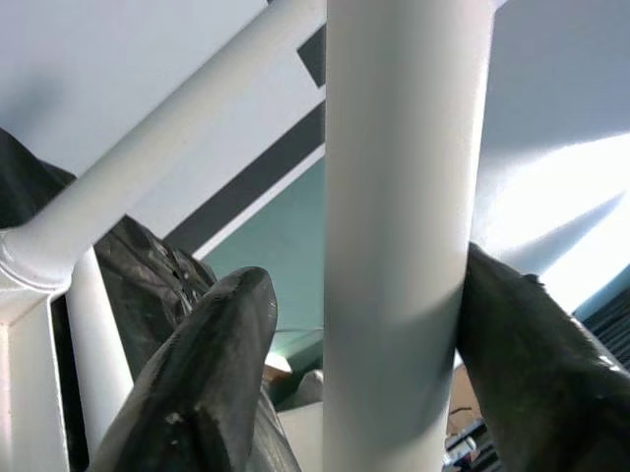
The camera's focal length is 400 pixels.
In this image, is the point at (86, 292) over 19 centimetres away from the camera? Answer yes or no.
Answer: Yes
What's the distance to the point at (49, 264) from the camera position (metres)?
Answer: ~0.245 metres
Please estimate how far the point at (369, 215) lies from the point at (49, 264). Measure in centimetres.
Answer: ~24.6 centimetres
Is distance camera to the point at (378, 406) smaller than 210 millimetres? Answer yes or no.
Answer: Yes
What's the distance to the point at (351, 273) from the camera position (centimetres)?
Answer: ~8.2 centimetres
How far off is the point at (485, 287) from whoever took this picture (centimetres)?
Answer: ~7.7 centimetres
